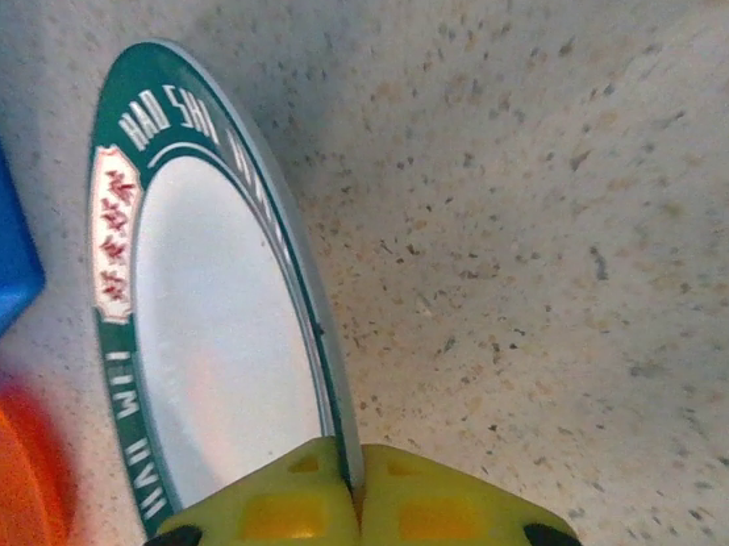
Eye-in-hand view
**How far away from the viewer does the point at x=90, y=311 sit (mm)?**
Looks like 227 mm.

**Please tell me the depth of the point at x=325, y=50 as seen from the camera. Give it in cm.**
The depth is 15.4 cm.

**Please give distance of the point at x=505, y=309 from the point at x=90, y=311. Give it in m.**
Around 0.186 m, point to point.

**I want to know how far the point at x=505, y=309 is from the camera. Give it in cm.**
Looks like 13.0 cm.

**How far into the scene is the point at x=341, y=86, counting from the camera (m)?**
It's about 0.152 m away.

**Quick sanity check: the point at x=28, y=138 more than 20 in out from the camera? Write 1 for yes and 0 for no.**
0

